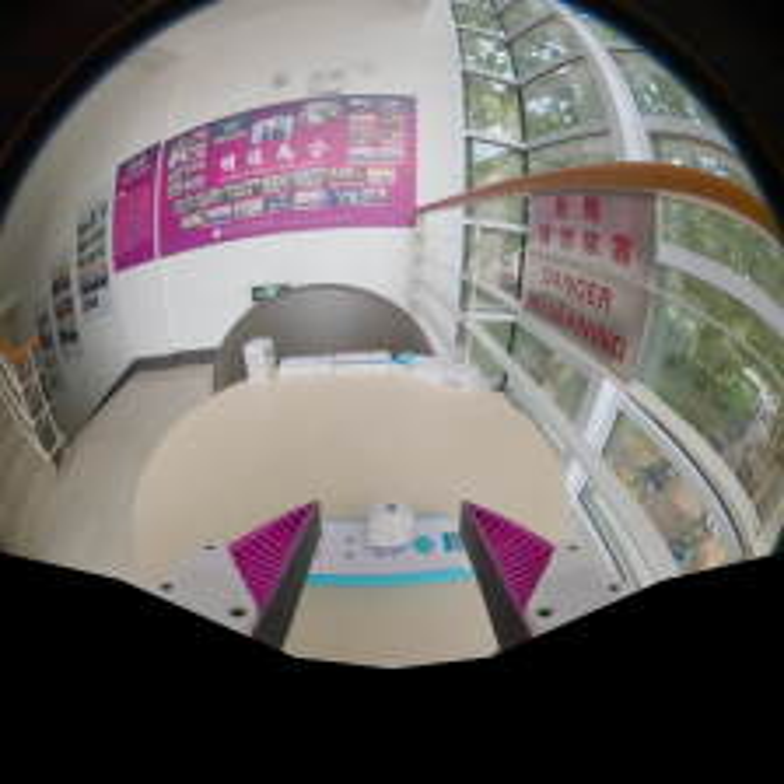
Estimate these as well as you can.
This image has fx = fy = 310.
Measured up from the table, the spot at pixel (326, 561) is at three centimetres.
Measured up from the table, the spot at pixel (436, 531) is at three centimetres.
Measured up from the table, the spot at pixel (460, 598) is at zero centimetres.
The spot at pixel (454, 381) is two centimetres above the table.
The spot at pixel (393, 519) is seven centimetres above the table.
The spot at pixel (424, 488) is zero centimetres above the table.
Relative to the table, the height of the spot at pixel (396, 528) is six centimetres.
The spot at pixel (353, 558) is three centimetres above the table.
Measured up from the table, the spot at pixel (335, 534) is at three centimetres.
